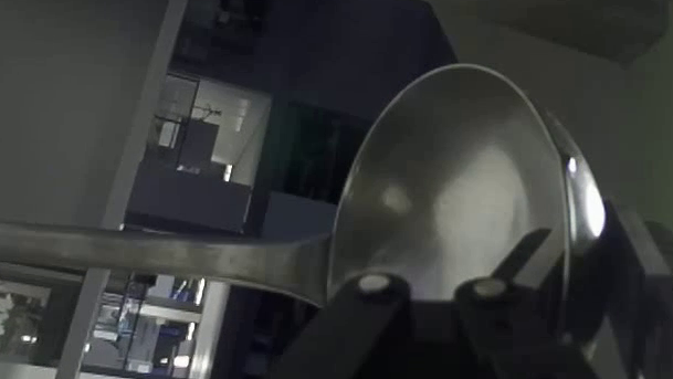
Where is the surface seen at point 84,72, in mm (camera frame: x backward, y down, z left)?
(-2232, -332, 693)

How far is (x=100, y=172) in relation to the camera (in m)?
2.165

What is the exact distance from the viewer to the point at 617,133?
3.063 metres

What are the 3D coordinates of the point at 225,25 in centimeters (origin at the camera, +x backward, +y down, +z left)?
(-374.5, -79.6, 52.1)

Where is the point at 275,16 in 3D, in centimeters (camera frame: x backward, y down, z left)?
(-380.1, -86.5, 29.1)

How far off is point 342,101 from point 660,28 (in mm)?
1553

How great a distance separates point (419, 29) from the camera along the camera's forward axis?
391.9cm

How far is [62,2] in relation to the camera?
2.279m

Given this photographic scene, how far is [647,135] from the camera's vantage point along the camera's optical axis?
2.925 metres

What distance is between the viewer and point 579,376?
93mm

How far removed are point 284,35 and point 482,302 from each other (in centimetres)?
376.0

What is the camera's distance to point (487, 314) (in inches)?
4.55

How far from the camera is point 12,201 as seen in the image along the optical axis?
82.75 inches

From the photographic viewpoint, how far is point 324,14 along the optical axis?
3849 millimetres

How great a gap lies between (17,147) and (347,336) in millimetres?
2192
